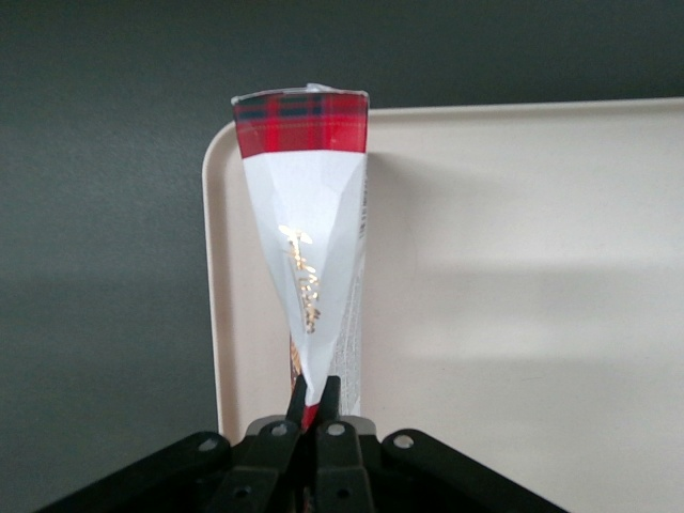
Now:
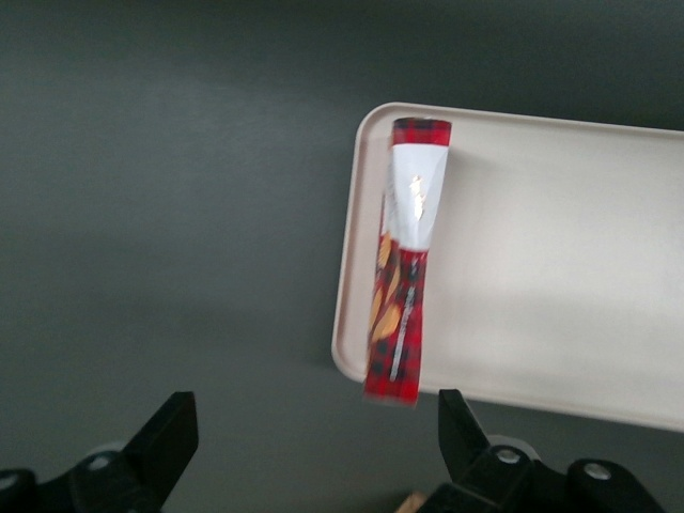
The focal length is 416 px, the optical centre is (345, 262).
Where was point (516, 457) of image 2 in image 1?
on the gripper
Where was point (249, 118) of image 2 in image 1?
[41, 169]
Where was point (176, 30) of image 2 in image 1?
out of view
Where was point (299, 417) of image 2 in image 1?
out of view
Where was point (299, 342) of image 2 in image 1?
hidden
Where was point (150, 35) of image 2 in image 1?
out of view
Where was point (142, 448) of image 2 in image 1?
on the gripper
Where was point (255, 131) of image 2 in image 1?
[54, 189]
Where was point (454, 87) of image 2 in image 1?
[341, 81]
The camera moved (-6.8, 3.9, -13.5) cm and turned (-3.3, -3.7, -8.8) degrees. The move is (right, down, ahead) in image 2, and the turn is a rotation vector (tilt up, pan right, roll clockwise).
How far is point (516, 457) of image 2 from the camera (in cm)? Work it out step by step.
Same point in image 1: it moves with the camera, so can't triangulate
Depth ≈ 10.1 cm
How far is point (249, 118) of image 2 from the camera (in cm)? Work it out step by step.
Same point in image 1: (41, 169)
Lens distortion: small
Without the rotation = (41, 169) rotated by (3.3, 3.7, 8.8) degrees = (94, 106)
Shift in x = 94 − 249 = -155 px
Pixels from centre = 94 − 345 = -251 px
Depth = (focal length × move right − pixels from centre × move ahead) / shift = (416 × (-6.8) − (-251) × (-13.5)) / (-155) = (-2828.8 − 3388.5) / (-155) = -6217.3 / (-155) = 40.1 cm
